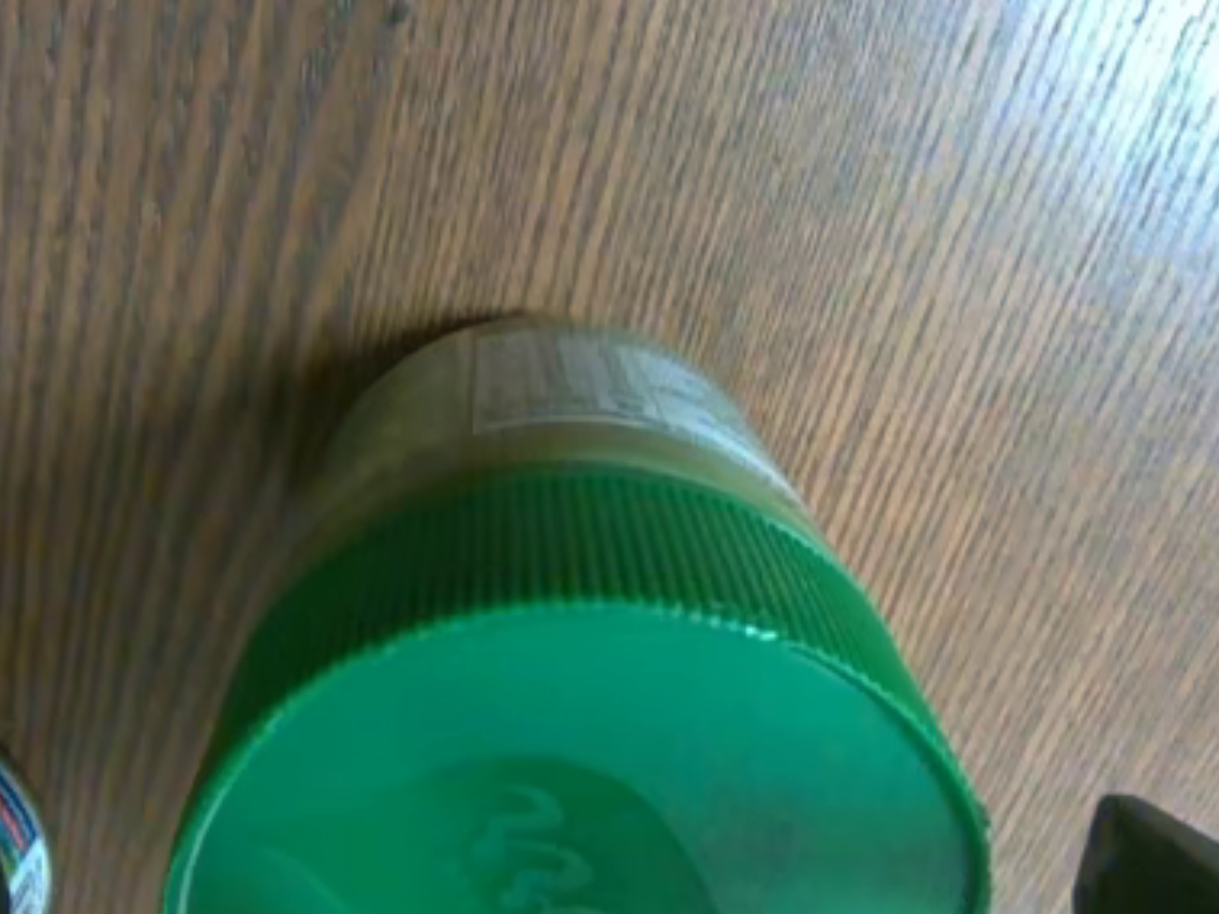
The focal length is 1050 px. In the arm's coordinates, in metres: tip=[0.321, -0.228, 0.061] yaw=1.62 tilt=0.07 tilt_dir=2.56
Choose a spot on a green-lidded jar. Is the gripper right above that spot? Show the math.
Green-lidded jar: at (590, 822)
Spot straight below the gripper: (545, 853)
Error right in the image: about 0.003 m
Error up in the image: about 0.015 m
Image right, in the arm's axes = (cos(yaw), sin(yaw)) = (cos(1.62), sin(1.62)) = (-0.049, 0.999)
Image up, in the arm's axes = (-sin(yaw), cos(yaw)) = (-0.999, -0.049)
Move = error right * image right + error up * image up = 0.003 * (-0.049, 0.999) + 0.015 * (-0.999, -0.049) = (-0.015, 0.002) m
New position = tip + move = (0.321, -0.228) + (-0.015, 0.002) = (0.306, -0.226) m
Length of the move = sqrt((-0.015)^2 + 0.002^2) = 0.015 m
Lined up (within 0.02 m)? 0.015 < 0.02, so yes
